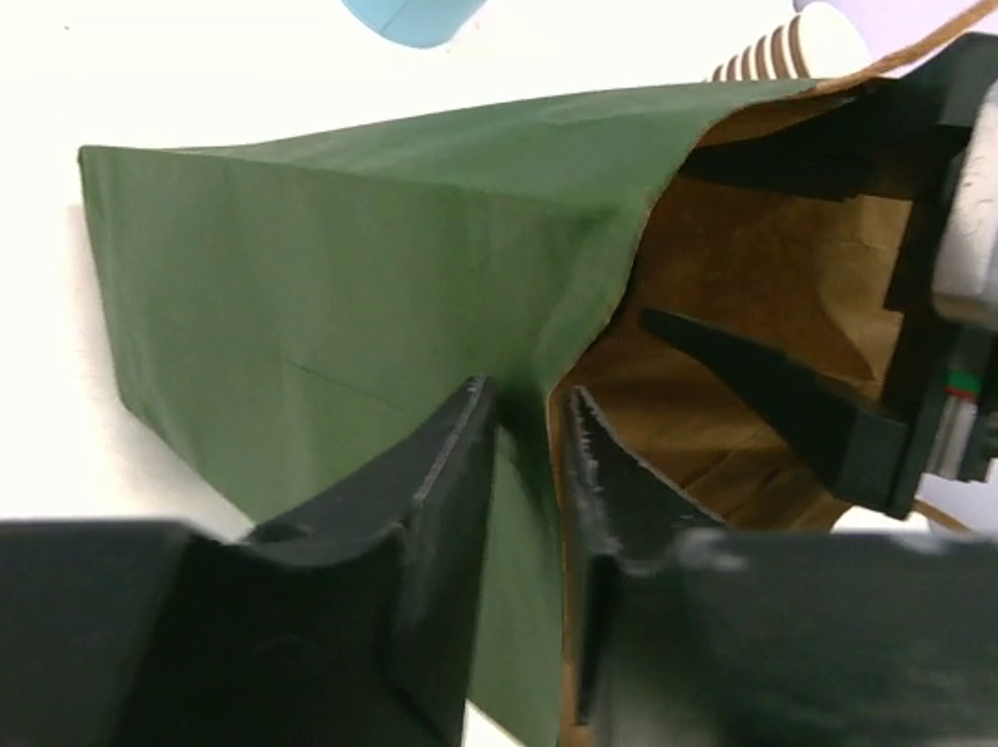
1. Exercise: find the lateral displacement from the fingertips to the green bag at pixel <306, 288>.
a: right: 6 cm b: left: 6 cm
b
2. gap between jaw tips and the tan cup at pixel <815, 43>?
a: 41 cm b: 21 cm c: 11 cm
a
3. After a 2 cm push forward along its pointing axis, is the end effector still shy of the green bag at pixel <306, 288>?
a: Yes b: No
a
